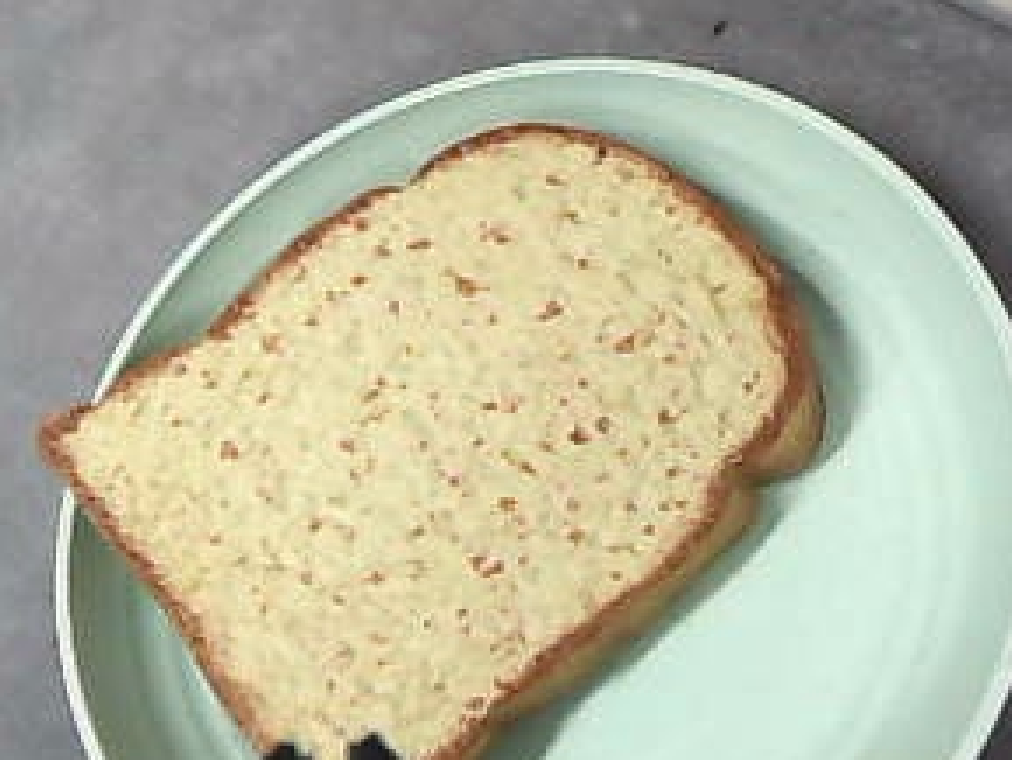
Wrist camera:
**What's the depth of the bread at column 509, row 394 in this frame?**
From where the picture was taken, the bread at column 509, row 394 is about 0.316 metres away.

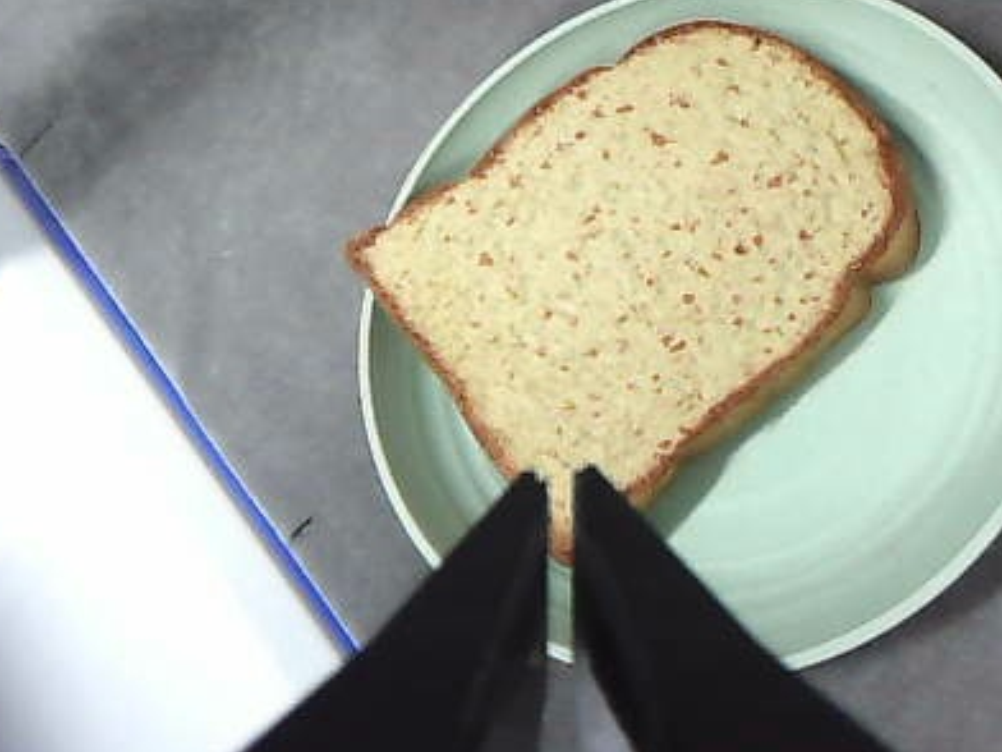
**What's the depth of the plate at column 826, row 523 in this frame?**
From where the picture was taken, the plate at column 826, row 523 is about 0.297 metres away.

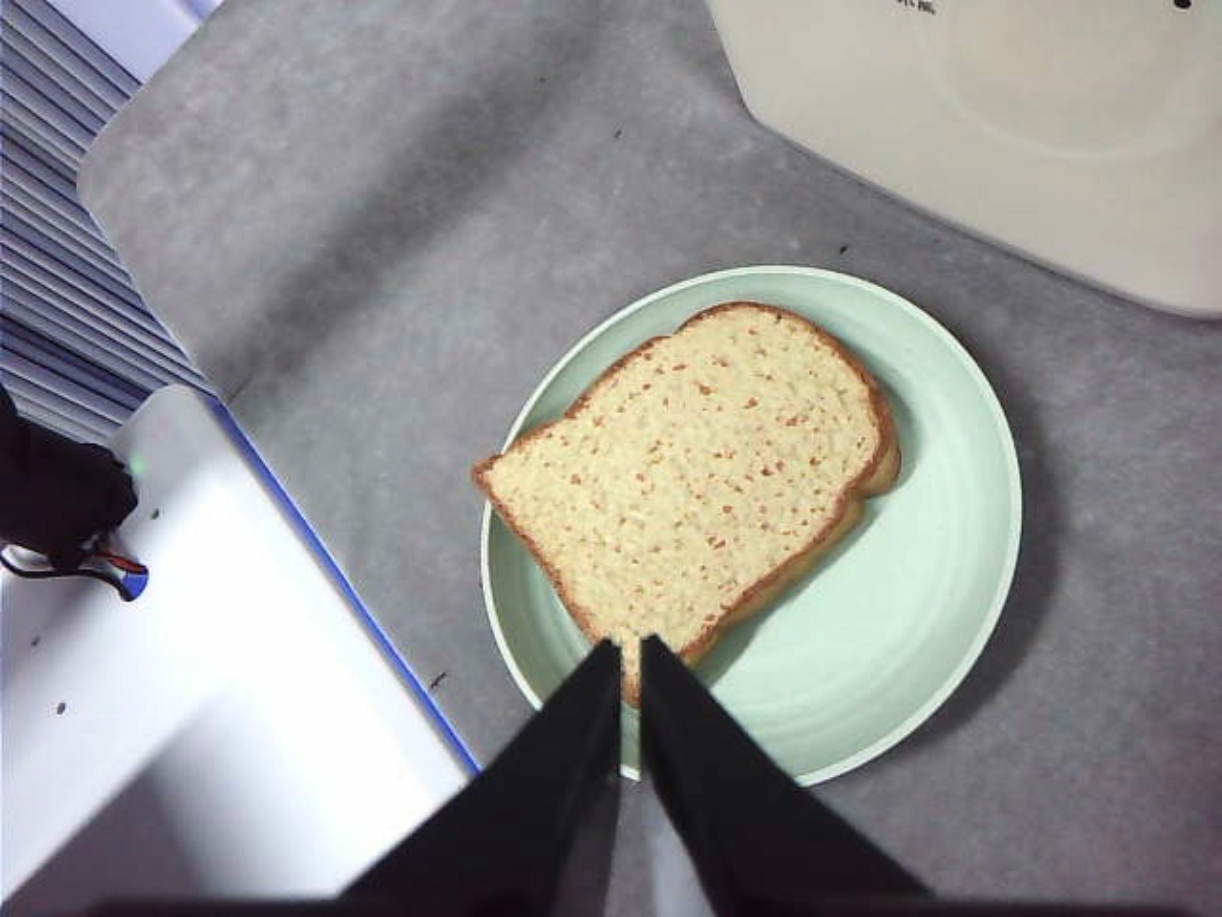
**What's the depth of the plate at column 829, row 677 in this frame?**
From where the picture was taken, the plate at column 829, row 677 is about 0.297 metres away.

